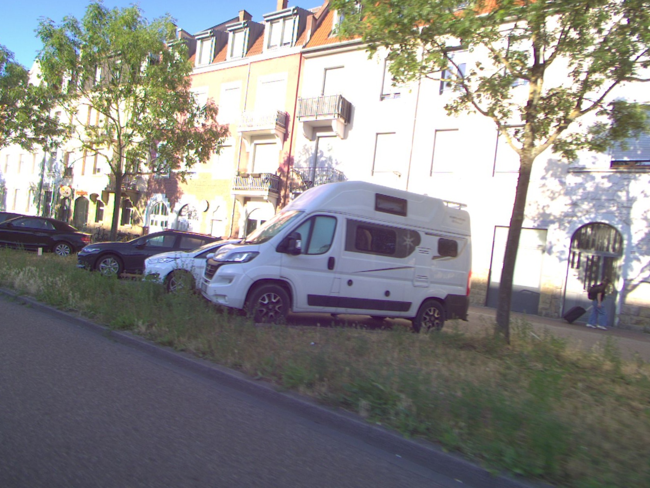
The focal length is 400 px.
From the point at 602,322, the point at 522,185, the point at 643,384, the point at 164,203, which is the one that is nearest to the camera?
the point at 643,384

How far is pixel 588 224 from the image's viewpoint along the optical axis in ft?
45.9

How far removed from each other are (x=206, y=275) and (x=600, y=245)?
43.7 feet

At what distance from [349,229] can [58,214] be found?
112ft

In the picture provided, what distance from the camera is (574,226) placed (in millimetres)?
14150

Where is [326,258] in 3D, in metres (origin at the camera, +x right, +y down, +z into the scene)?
(0.01, 0.25, 7.07)

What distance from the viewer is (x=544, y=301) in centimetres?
1441

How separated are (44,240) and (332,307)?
497 inches

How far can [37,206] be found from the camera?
34.3m

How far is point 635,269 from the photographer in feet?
43.4

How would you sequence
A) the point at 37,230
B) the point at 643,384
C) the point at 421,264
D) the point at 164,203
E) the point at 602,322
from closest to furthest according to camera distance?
the point at 643,384, the point at 421,264, the point at 602,322, the point at 37,230, the point at 164,203

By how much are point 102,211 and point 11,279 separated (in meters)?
24.5

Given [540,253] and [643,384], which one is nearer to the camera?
[643,384]

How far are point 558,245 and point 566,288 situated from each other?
1.49 meters

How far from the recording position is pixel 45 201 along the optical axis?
34.4 metres

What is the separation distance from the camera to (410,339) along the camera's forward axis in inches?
270

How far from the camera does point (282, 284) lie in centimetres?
703

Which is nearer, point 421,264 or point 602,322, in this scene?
point 421,264

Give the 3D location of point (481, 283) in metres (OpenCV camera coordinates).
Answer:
(6.01, 1.47, 15.51)

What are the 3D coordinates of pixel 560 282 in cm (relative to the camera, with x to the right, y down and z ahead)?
(818, 130, 1412)

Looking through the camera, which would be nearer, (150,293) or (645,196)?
(150,293)

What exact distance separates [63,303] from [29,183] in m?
36.8

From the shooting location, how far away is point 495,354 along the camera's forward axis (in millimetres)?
6440
